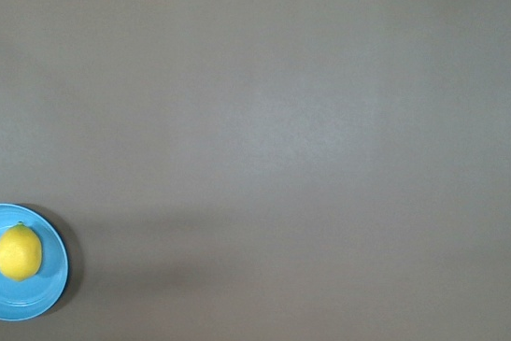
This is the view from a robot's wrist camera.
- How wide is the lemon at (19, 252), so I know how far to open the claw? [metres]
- 0.076 metres
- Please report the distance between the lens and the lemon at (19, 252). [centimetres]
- 54.7 centimetres
